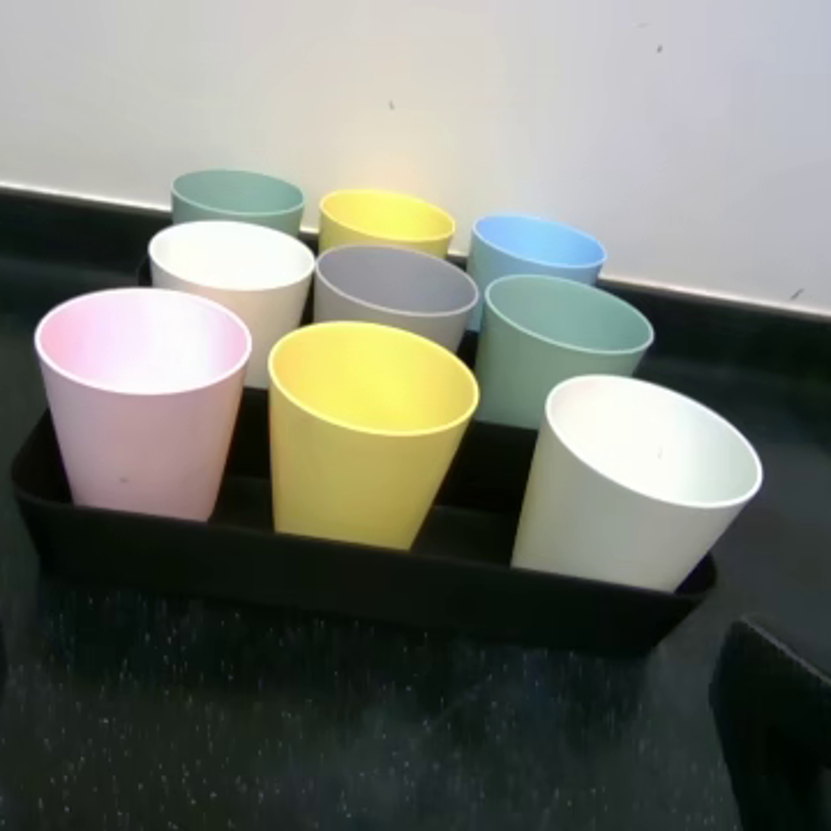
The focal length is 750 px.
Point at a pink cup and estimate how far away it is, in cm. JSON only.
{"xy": [146, 400], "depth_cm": 24.1}
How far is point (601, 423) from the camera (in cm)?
28.9
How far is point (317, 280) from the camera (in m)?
0.336
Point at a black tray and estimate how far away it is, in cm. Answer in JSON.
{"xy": [361, 592], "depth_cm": 27.6}
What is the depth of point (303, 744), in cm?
24.1
